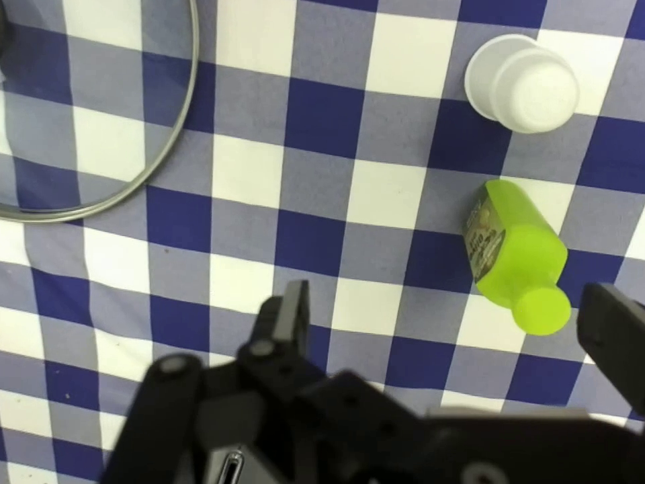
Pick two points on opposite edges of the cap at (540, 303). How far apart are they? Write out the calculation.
Physical size: about 2.1 cm
Edges: (540, 285), (541, 336)
Apparent size = sqrt((541 - 540)^2 + (336 - 285)^2) = 51 px
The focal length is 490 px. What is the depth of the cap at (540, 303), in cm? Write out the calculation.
Depth = focal length * physical size / apparent size = 490 * 2.1 / 51 = 20.2 cm
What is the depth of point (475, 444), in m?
0.08
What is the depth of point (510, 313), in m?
0.34
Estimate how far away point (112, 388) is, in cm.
39.5
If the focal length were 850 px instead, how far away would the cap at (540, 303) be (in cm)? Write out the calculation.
Depth = focal length * physical size / apparent size = 850 * 2.1 / 51 = 35.0 cm
